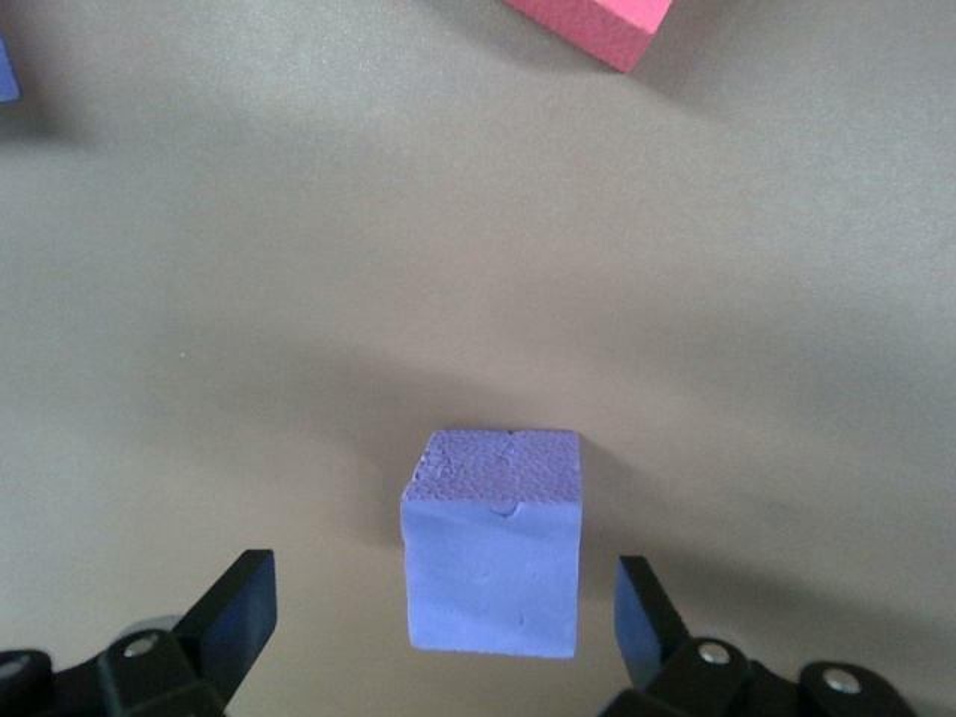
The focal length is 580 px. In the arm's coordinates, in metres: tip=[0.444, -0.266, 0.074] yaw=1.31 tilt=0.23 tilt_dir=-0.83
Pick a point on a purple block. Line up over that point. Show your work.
Purple block: at (493, 541)
Where the gripper would land: (459, 537)
Offset right in the image ≈ 0.010 m
Offset up in the image ≈ 0.000 m
Image right, in the arm's axes = (cos(yaw), sin(yaw)) = (cos(1.31), sin(1.31)) = (0.258, 0.966)
Image up, in the arm's axes = (-sin(yaw), cos(yaw)) = (-0.966, 0.258)
Move = offset right * image right + offset up * image up = 0.010 * (0.258, 0.966) + 0.000 * (-0.966, 0.258) = (0.003, 0.010) m
Target = tip + move = (0.444, -0.266) + (0.003, 0.010) = (0.447, -0.256) m
Length of the move = sqrt(0.003^2 + 0.010^2) = 0.010 m
Lined up before the move (within 0.02 m)? 0.010 < 0.02, so yes
